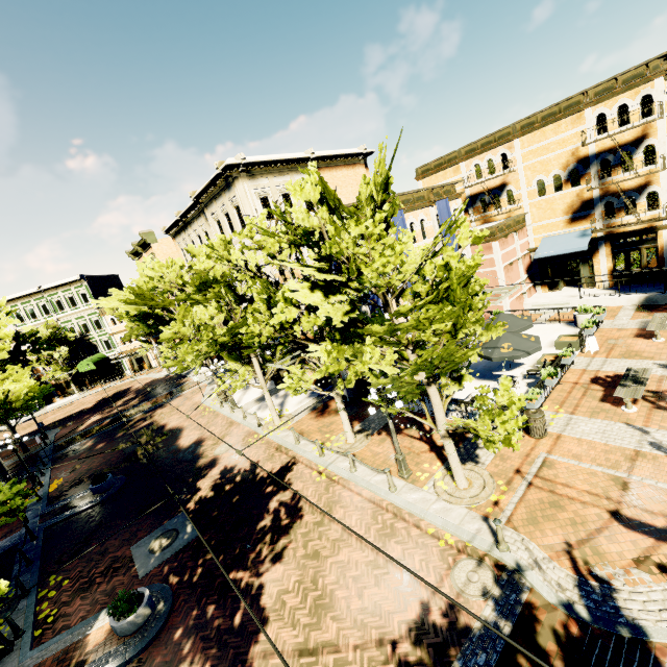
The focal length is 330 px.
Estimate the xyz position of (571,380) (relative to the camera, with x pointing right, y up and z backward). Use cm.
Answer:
(1020, -203, -1428)

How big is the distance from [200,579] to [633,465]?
43.5 feet

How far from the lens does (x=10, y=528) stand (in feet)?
53.8

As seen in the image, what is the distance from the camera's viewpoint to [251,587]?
31.3 feet

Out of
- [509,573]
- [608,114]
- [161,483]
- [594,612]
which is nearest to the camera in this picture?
[594,612]

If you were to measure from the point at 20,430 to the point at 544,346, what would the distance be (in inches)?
1915

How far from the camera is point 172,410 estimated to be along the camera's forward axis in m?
26.8

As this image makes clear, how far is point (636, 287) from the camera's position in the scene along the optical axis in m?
20.8

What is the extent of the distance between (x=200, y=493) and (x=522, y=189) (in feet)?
89.4

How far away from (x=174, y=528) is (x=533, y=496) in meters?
12.7

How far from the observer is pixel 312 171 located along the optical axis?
6762 millimetres

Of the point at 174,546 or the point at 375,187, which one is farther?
the point at 174,546

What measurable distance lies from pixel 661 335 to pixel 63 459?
36.6 metres

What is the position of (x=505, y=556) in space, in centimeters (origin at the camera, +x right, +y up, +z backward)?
(420, -542, -812)

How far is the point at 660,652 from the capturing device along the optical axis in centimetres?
590

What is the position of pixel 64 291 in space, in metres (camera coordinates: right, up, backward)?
(-34.94, 5.47, -43.25)

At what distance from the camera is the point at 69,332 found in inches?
1644

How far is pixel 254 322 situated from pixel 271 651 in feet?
30.8

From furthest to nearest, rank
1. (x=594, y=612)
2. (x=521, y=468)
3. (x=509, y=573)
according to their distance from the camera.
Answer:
(x=521, y=468) → (x=509, y=573) → (x=594, y=612)

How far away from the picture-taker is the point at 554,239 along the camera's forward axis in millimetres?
22922

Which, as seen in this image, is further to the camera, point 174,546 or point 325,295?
point 174,546

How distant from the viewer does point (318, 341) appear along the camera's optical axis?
13.8 meters
